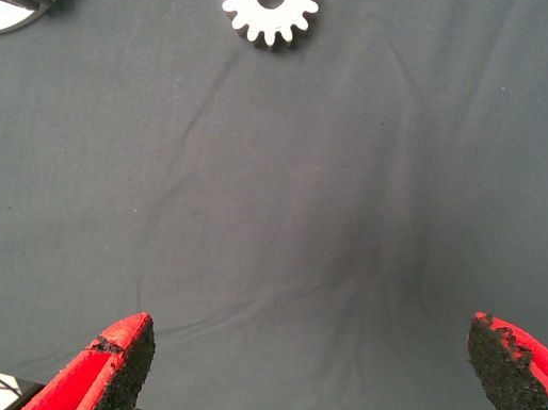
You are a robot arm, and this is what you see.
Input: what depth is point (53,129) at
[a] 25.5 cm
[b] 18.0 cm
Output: a
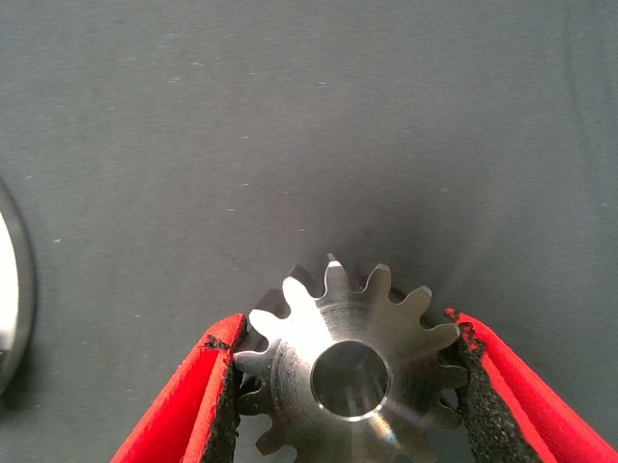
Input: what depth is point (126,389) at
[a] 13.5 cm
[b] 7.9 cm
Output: a
